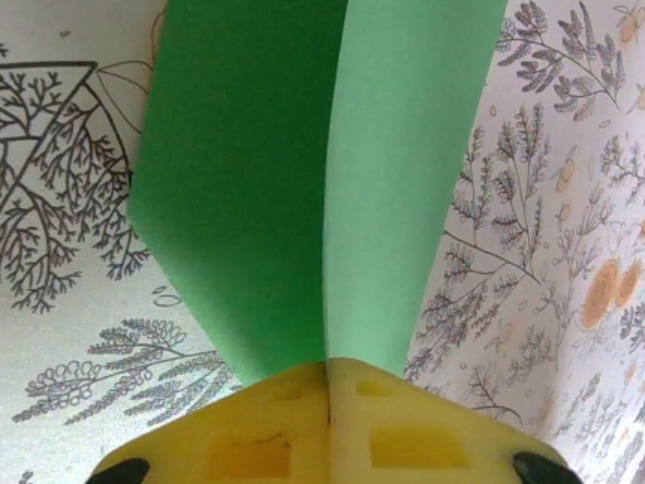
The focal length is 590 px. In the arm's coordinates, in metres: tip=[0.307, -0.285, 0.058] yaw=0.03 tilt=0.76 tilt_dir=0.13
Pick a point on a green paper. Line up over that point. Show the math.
Green paper: pixel (252, 89)
Where the gripper would land: (274, 349)
Gap right in the picture ~ 0.003 m
Gap up in the picture ~ 0.045 m
Picture right, in the arm's axes = (cos(yaw), sin(yaw)) = (cos(0.03), sin(0.03)) = (1.000, 0.030)
Picture up, in the arm's axes = (-sin(yaw), cos(yaw)) = (-0.030, 1.000)
Move = gap right * picture right + gap up * picture up = 0.003 * (1.000, 0.030) + 0.045 * (-0.030, 1.000) = (0.002, 0.045) m
New position = tip + move = (0.307, -0.285) + (0.002, 0.045) = (0.309, -0.240) m
Length of the move = sqrt(0.002**2 + 0.045**2) = 0.045 m
Already lined up (within 0.02 m)? 0.045 >= 0.02, so no
